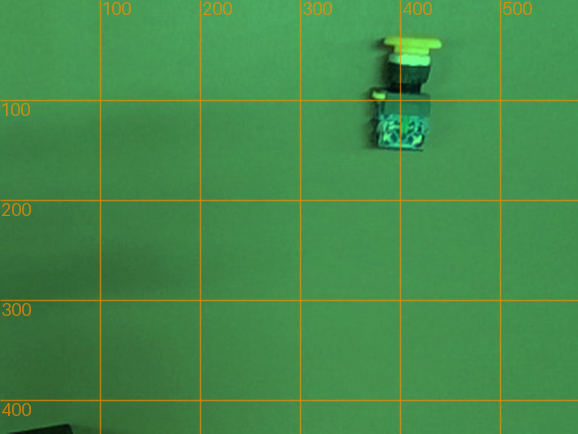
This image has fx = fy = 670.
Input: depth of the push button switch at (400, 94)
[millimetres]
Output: around 495 millimetres
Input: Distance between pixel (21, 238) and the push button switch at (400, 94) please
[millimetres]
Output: around 308 millimetres
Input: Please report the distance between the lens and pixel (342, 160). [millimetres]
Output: around 527 millimetres
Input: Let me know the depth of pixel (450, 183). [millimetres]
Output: around 539 millimetres
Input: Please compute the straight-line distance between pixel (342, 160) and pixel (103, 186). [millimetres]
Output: around 186 millimetres
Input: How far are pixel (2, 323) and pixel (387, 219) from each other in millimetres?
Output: around 325 millimetres
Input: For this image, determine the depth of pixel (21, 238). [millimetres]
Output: around 514 millimetres
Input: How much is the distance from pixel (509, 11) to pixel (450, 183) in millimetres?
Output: around 129 millimetres
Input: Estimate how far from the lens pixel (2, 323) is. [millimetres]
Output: around 528 millimetres
